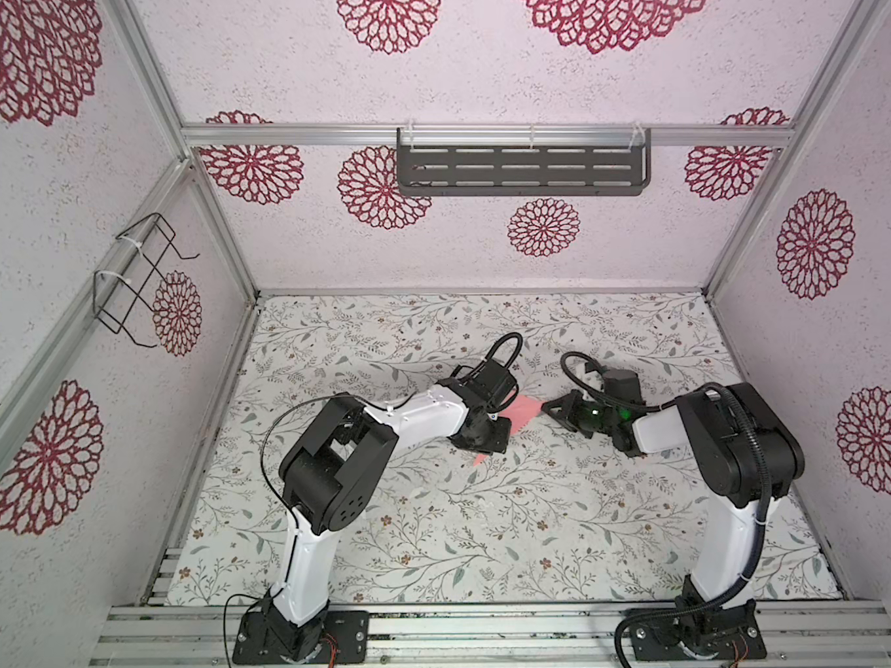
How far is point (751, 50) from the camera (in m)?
0.851
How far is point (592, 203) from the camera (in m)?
1.111
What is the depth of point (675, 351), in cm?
112.7
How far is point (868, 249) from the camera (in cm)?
81.8
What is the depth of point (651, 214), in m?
1.118
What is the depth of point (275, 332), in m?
1.164
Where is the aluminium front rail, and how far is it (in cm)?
(154, 638), 76.6 cm
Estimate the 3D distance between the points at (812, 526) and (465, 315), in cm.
81.4
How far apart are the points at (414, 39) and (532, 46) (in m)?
0.205
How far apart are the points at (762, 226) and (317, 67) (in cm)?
98.4
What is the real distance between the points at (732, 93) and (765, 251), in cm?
36.1
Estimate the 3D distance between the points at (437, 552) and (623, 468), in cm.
38.8
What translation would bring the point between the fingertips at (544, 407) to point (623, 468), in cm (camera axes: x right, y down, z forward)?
14.0, 10.8, -8.0
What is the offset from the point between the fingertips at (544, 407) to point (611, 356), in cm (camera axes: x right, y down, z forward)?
16.9, -10.2, 9.4
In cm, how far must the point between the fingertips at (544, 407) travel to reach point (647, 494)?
25.4
